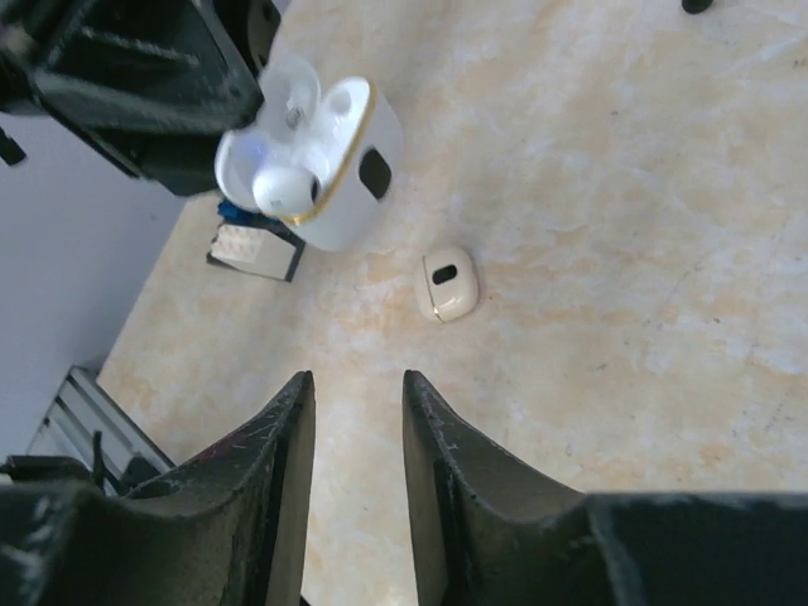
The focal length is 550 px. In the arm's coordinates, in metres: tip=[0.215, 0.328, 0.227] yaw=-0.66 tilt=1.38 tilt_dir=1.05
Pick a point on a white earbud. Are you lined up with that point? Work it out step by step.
White earbud: pixel (285, 188)
Where the gripper would land if it went straight down: (579, 486)
Offset right in the picture ≈ -0.005 m
Offset up in the picture ≈ 0.049 m
Picture right, in the arm's axes = (cos(yaw), sin(yaw)) = (cos(-0.66), sin(-0.66)) = (0.790, -0.613)
Picture up, in the arm's axes = (-sin(yaw), cos(yaw)) = (0.613, 0.790)
Move = offset right × picture right + offset up × picture up = -0.005 × (0.790, -0.613) + 0.049 × (0.613, 0.790) = (0.026, 0.042) m
Goal = tip + move = (0.215, 0.328) + (0.026, 0.042) = (0.241, 0.370) m
Length of the move = √(0.026² + 0.042²) = 0.049 m
Lined up (within 0.02 m)? 0.049 ≥ 0.02, so no
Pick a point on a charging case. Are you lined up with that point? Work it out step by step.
Charging case: pixel (335, 133)
Where the gripper would land if it went straight down: (579, 486)
Offset right in the picture ≈ 0.002 m
Offset up in the picture ≈ 0.076 m
Picture right, in the arm's axes = (cos(yaw), sin(yaw)) = (cos(-0.66), sin(-0.66)) = (0.790, -0.613)
Picture up, in the arm's axes = (-sin(yaw), cos(yaw)) = (0.613, 0.790)
Move = offset right × picture right + offset up × picture up = 0.002 × (0.790, -0.613) + 0.076 × (0.613, 0.790) = (0.048, 0.059) m
Goal = tip + move = (0.215, 0.328) + (0.048, 0.059) = (0.263, 0.387) m
Length of the move = √(0.048² + 0.059²) = 0.076 m
Lined up (within 0.02 m)? 0.076 ≥ 0.02, so no
